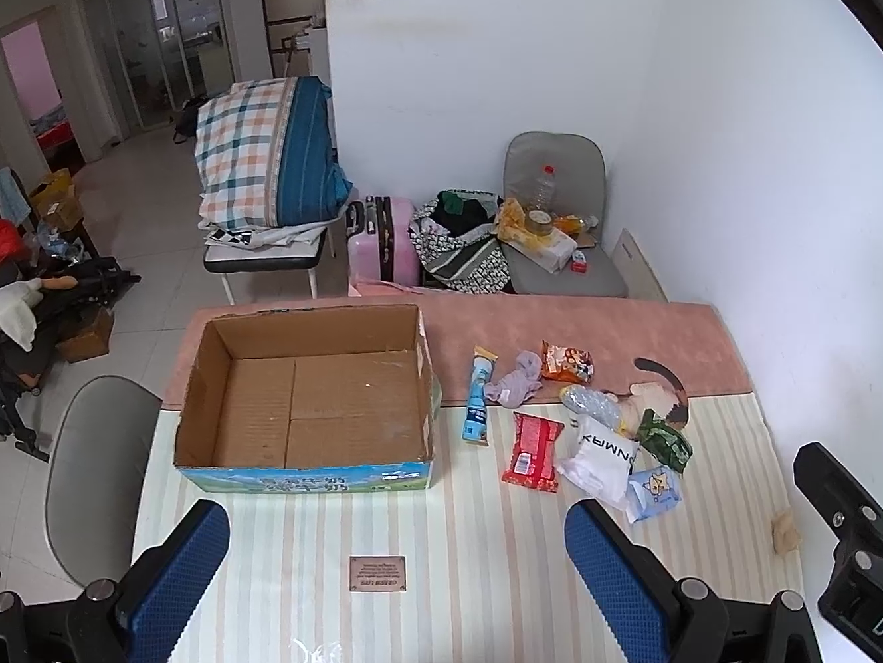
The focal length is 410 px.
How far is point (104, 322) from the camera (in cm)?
168.7
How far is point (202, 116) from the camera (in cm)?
120.1
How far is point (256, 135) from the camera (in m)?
1.172
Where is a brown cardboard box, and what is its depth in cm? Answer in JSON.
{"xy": [88, 342], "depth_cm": 160.1}
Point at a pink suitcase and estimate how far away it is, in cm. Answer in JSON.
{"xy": [377, 223], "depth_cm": 130.4}
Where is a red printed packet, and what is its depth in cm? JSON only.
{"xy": [531, 469], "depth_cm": 57.3}
